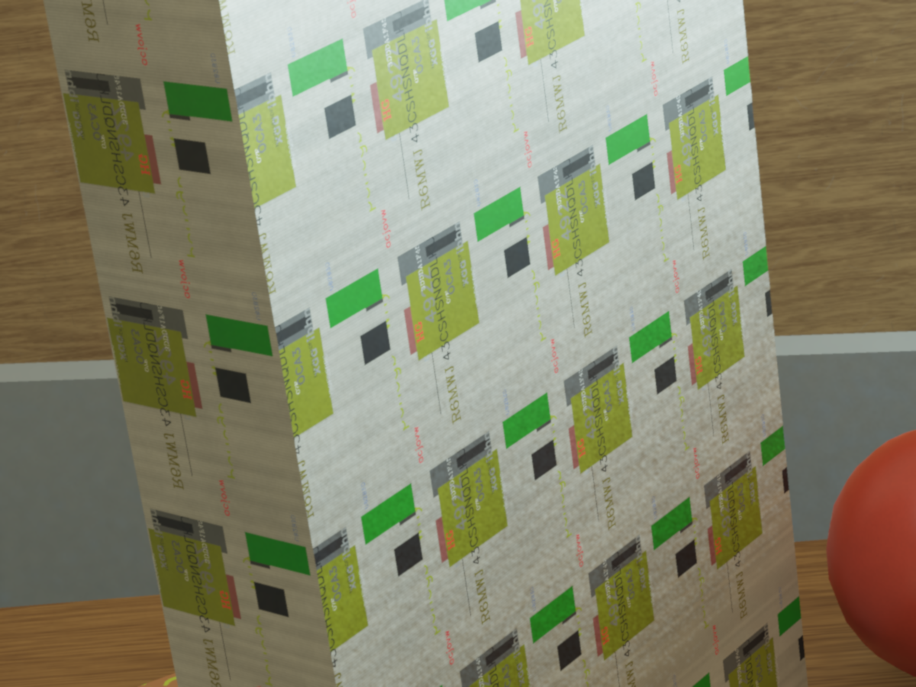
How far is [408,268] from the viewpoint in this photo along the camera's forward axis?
2.081ft

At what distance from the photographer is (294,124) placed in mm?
596

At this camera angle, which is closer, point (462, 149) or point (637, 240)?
point (462, 149)

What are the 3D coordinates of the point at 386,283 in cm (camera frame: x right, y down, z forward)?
(-1.6, -1.4, 62.9)

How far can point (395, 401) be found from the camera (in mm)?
637

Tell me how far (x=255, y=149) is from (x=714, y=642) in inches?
9.60

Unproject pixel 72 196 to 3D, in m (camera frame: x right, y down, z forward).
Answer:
(-0.445, -0.169, 3.188)

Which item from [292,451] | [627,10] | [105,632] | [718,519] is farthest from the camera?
[105,632]

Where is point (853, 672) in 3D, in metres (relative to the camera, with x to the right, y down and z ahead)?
(0.117, 0.098, 0.821)

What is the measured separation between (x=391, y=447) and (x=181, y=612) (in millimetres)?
68

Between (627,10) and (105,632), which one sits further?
(105,632)

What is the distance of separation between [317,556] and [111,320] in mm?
72

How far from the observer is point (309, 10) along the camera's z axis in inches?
23.42

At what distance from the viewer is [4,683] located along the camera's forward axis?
2.900 feet

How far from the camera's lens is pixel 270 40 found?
0.587 m

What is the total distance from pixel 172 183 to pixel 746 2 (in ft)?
8.194

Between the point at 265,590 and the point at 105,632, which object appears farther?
the point at 105,632

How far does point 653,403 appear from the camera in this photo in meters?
0.722

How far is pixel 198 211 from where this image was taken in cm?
60.2

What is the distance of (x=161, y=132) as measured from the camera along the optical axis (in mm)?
599

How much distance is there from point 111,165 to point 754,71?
98.89 inches

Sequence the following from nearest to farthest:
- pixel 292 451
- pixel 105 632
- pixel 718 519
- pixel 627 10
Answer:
1. pixel 292 451
2. pixel 627 10
3. pixel 718 519
4. pixel 105 632

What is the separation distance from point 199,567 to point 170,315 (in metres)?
0.066
